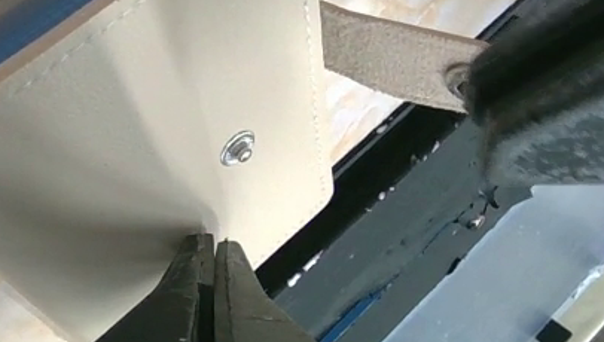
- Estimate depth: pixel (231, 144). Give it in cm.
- It's roughly 13.0 cm from the lens.
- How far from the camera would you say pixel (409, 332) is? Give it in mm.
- The depth is 361 mm.
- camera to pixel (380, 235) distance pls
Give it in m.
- About 0.261 m.
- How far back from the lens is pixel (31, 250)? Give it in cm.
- The camera is 10.9 cm from pixel (31, 250).
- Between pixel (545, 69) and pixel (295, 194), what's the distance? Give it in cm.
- Best guess: 8.9 cm.
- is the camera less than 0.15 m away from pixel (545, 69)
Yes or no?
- yes
